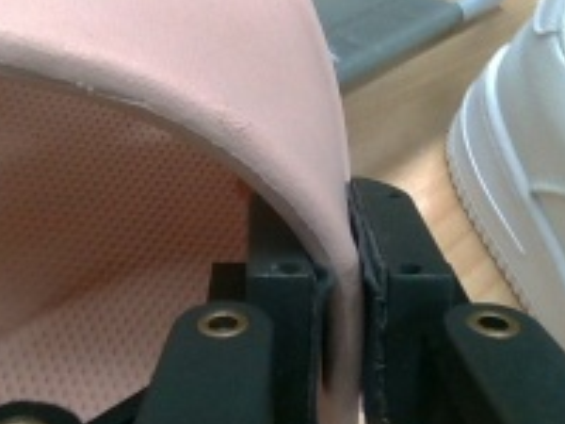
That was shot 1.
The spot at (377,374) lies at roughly 8cm from the camera.
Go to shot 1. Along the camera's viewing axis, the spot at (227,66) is 9cm out.
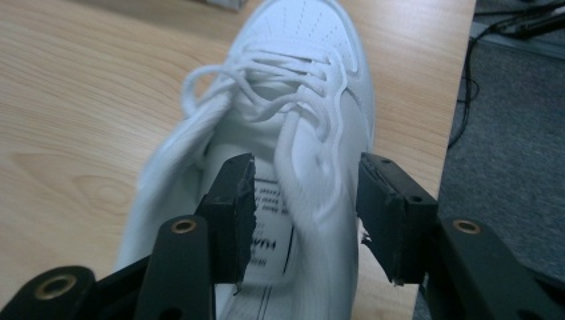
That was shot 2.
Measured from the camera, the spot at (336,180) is 10cm away.
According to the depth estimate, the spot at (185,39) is 26cm from the camera.
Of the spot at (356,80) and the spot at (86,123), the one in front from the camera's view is the spot at (356,80).
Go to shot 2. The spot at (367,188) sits 9cm from the camera.
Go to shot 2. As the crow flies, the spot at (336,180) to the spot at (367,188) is 1cm.
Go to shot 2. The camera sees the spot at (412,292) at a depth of 17cm.
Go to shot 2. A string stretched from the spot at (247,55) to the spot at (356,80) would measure 6cm.
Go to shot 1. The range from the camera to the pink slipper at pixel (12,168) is 16cm.
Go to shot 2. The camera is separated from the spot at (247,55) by 15cm.
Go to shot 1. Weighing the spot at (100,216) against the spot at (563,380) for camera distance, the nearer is the spot at (563,380).
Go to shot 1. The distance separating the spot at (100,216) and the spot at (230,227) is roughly 3cm.
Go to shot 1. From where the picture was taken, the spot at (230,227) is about 17cm away.
